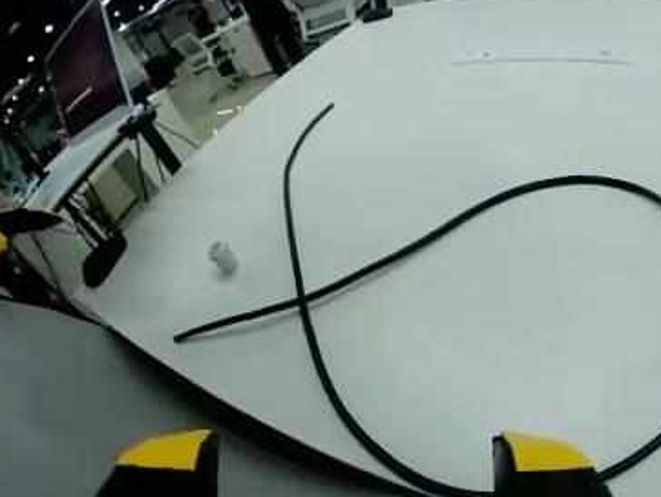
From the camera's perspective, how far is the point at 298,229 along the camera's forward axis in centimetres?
38.8

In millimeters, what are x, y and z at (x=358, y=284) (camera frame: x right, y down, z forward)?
(22, 28, 300)

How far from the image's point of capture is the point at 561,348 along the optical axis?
193mm

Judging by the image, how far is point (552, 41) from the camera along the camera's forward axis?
1.637ft

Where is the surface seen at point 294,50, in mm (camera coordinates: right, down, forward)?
(-360, -1847, 3246)

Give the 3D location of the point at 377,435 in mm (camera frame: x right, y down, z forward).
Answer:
(26, 111, 208)

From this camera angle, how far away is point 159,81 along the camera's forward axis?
4550 millimetres

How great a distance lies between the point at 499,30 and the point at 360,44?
345 millimetres

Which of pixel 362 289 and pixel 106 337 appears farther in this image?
pixel 106 337

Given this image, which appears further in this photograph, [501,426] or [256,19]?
[256,19]

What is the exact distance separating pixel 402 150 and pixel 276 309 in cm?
22.6

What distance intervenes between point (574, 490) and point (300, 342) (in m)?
0.235

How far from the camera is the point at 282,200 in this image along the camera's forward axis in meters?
0.444

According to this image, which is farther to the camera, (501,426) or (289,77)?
(289,77)

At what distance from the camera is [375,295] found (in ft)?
0.939

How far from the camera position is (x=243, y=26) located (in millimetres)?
3459

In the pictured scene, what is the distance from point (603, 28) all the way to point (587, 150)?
17.55 inches

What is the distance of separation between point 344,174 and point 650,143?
0.333 meters

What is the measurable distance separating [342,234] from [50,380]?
11.39 inches

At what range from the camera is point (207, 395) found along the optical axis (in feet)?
0.991

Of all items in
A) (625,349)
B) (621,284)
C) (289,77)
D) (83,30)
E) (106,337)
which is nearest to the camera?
(625,349)

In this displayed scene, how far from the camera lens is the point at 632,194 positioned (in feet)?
0.788

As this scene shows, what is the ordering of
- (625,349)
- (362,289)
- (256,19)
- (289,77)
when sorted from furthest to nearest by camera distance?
(256,19) → (289,77) → (362,289) → (625,349)
